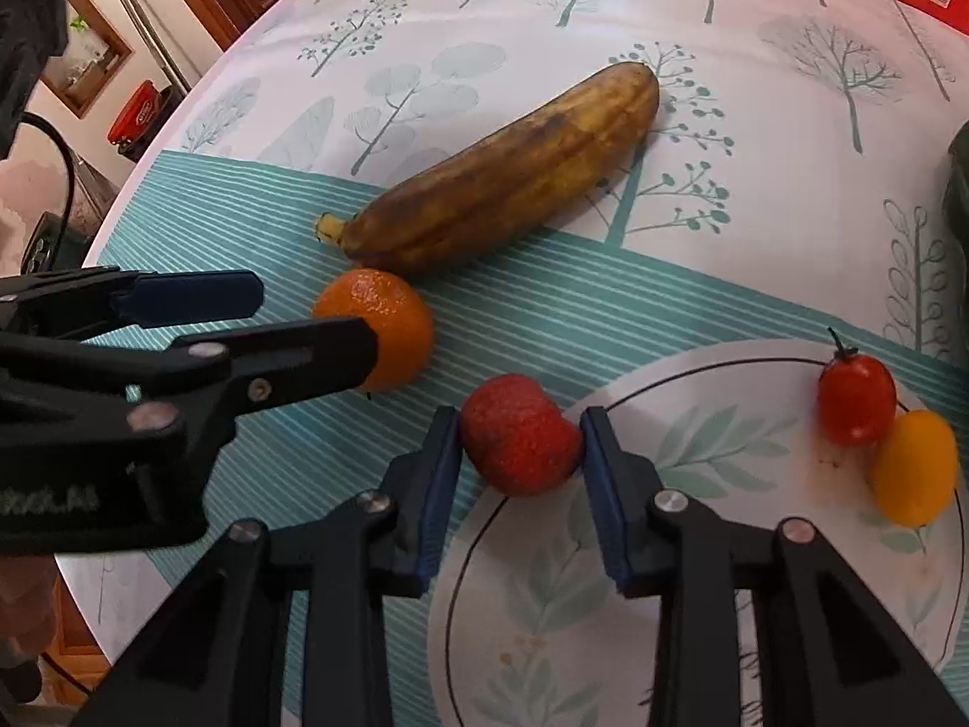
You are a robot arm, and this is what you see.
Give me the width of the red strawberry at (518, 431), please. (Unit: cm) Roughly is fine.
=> about 3 cm
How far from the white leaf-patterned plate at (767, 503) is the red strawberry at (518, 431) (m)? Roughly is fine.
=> about 0.08 m
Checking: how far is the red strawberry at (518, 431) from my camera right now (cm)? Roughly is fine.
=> about 10 cm
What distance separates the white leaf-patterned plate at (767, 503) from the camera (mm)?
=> about 107 mm
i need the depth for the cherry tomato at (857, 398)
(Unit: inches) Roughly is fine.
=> about 4 in
